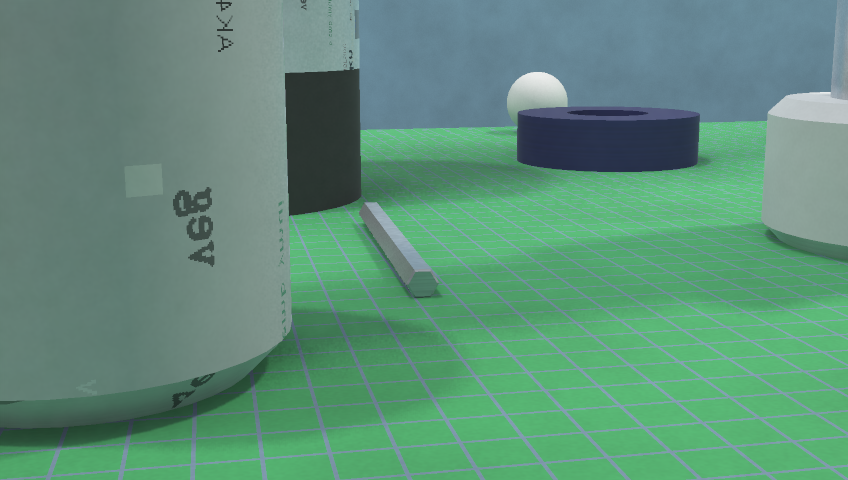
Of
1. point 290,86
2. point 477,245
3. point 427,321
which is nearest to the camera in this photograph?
point 427,321

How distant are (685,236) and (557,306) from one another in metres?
0.079

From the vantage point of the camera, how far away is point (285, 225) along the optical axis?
0.157m

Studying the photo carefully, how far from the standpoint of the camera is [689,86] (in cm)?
92.7

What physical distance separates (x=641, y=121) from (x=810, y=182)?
14.7 centimetres

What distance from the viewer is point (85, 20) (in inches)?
4.89

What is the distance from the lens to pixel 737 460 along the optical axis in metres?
0.127

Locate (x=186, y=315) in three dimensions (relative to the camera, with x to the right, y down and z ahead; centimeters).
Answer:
(-3.1, 1.0, 13.7)

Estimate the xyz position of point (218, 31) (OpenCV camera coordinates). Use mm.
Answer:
(-27, -27, 135)

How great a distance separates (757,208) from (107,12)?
8.93 inches

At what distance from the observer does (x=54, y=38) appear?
0.405 ft

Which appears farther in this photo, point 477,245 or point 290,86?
point 290,86

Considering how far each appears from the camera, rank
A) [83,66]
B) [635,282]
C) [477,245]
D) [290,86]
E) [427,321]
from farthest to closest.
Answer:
[290,86]
[477,245]
[635,282]
[427,321]
[83,66]

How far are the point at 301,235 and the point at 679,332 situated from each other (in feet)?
0.382

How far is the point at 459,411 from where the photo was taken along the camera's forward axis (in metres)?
0.144

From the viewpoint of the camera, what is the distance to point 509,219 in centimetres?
28.9

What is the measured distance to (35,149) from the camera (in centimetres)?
12.5

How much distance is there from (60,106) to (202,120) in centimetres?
1.8

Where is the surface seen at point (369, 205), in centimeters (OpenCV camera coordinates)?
(-1.4, -0.9, 27.8)

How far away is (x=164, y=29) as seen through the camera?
0.129 metres

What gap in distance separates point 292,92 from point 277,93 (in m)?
0.142

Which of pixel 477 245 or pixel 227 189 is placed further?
pixel 477 245

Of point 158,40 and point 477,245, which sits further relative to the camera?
point 477,245
